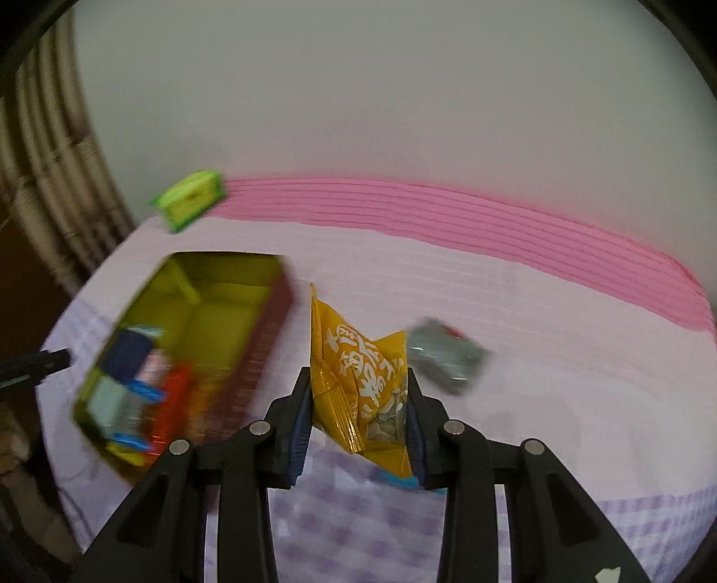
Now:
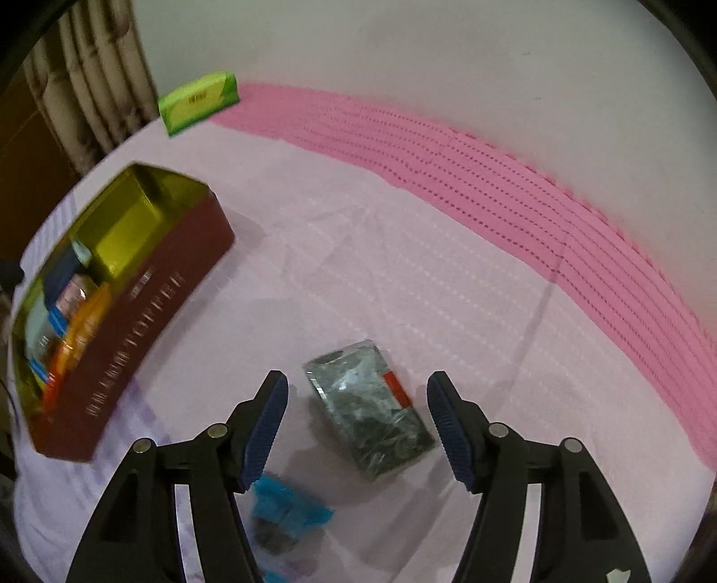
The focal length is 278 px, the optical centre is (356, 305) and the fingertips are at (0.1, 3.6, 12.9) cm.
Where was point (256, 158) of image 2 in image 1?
[277, 239]
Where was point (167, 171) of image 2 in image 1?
[224, 252]
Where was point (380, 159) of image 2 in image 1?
[373, 220]
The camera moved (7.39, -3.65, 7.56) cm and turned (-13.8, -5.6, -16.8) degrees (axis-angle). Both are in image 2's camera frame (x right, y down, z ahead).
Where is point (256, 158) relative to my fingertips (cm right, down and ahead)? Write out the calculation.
Same point in image 1: (277, 239)
Lens distortion: too large to triangulate
Depth by eye ~ 24.3 cm
Right of the camera ~ -10.3 cm
Down from the camera ~ -15.1 cm
Offset = (right, down, depth) - fingertips = (-10.3, -15.1, 24.3) - (0.1, 3.6, 12.9) = (-10.4, -18.7, 11.4) cm
Between the fingers? no
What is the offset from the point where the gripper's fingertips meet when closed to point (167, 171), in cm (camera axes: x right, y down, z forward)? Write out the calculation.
Same point in image 1: (224, 252)
Lens distortion: too large to triangulate
Depth by eye ~ 16.7 cm
Right of the camera ~ -15.4 cm
Down from the camera ~ -10.9 cm
Offset = (right, down, depth) - fingertips = (-15.4, -10.9, 16.7) - (0.1, 3.6, 12.9) = (-15.5, -14.5, 3.8) cm
Between the fingers? no
